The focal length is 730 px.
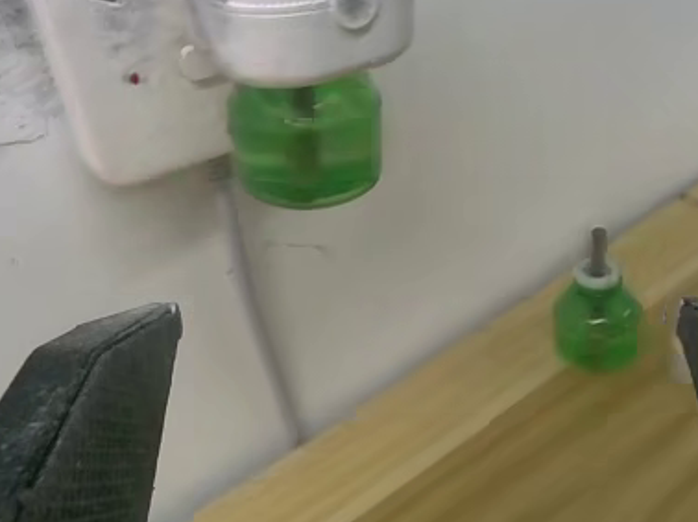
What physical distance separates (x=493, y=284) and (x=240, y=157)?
23.0cm

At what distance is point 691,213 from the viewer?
1.479 ft

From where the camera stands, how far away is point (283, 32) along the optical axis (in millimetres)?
168

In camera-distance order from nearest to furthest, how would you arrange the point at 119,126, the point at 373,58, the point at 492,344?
the point at 373,58
the point at 119,126
the point at 492,344

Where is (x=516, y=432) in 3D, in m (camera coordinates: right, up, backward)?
(0.078, -0.080, -0.343)

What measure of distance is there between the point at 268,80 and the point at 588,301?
0.781ft

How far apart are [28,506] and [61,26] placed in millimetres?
169

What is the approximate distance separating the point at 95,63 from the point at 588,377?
0.269 metres

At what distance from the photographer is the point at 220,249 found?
11.29 inches

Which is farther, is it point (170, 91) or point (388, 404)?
point (388, 404)

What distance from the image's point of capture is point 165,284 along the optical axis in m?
0.280

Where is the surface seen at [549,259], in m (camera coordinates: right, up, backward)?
(0.115, 0.001, -0.420)

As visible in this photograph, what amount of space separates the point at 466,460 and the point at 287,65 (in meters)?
0.224

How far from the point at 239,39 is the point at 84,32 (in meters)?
0.056

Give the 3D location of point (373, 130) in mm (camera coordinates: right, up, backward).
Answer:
(7, 36, -201)

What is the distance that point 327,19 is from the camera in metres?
0.168

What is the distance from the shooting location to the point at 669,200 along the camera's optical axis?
1.541 ft

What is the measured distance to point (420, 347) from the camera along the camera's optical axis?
391 millimetres

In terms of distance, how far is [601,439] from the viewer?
13.03 inches

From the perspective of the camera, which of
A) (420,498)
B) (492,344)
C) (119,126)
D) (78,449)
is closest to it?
(78,449)

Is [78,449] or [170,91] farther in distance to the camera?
[170,91]

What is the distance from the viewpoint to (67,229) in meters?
0.249

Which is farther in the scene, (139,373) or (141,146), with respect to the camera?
(141,146)
